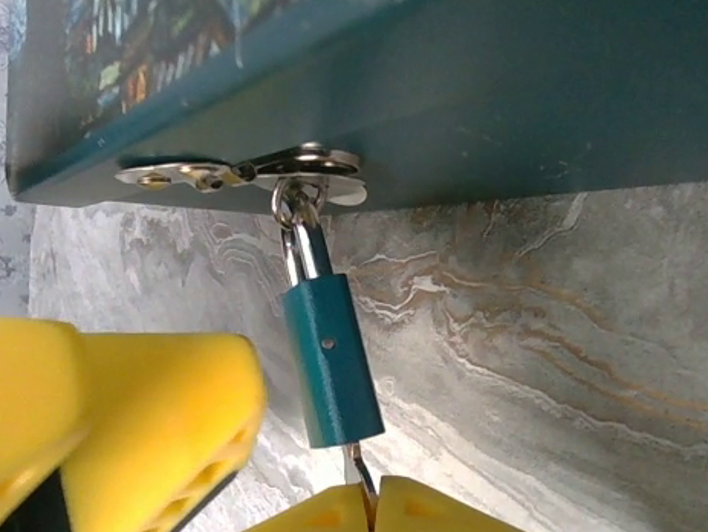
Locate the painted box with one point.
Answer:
[606, 58]

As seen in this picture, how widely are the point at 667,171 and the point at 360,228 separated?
83 mm

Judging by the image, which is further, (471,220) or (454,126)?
(471,220)

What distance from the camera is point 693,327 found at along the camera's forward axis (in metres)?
0.087

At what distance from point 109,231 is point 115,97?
0.945 feet

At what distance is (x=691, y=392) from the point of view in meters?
0.087

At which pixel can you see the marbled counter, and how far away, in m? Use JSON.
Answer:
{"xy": [606, 349], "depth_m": 0.098}

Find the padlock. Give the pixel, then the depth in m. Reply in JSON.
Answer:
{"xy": [331, 361], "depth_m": 0.085}

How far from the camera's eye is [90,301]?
0.378m

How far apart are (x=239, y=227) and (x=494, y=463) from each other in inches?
5.03

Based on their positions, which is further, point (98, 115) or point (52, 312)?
point (52, 312)

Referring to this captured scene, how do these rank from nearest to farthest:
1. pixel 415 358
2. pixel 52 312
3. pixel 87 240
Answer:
pixel 415 358, pixel 87 240, pixel 52 312

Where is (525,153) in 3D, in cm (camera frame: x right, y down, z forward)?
(2.2, -1.5, 7.8)

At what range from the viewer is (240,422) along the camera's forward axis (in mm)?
118

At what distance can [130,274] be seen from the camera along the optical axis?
1.021 ft

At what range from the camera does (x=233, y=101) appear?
0.063 m

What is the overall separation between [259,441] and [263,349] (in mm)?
30

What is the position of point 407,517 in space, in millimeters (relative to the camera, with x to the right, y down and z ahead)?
(7, 34, 78)

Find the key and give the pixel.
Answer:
[361, 467]

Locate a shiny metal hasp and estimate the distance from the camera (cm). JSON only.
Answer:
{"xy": [248, 168], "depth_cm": 8.9}

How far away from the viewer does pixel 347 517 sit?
0.078 metres

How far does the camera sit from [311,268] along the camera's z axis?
0.089 m
